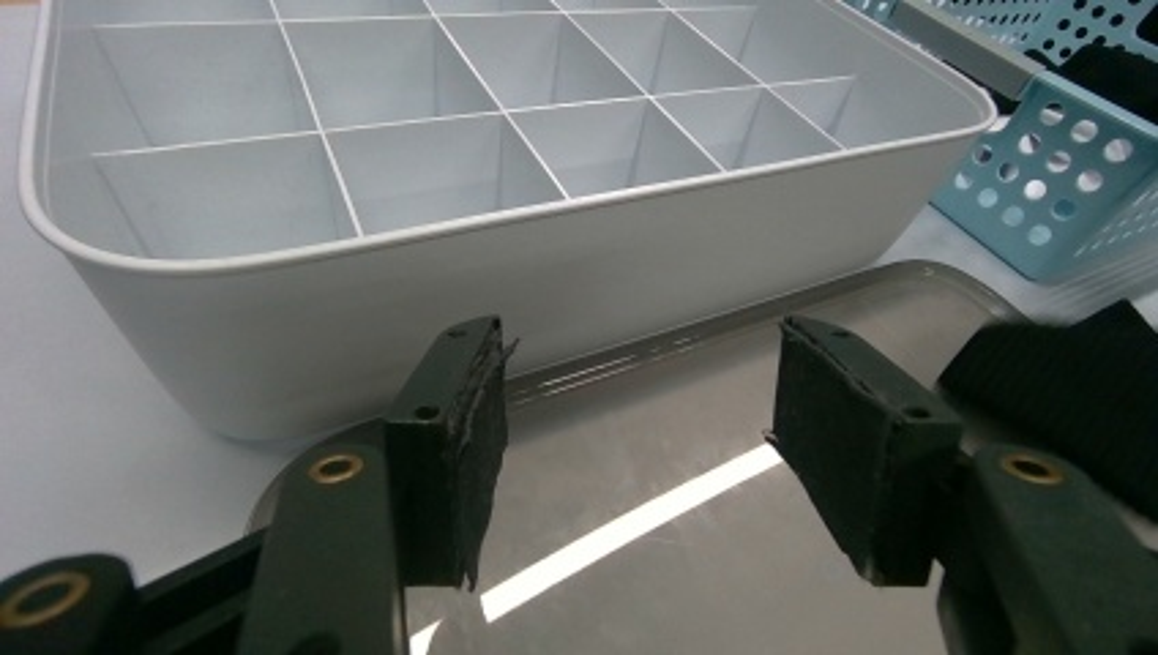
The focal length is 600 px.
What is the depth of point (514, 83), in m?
0.289
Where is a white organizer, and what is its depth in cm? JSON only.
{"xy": [452, 257], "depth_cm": 13.9}
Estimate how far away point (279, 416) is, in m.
0.160
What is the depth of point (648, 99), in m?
0.232
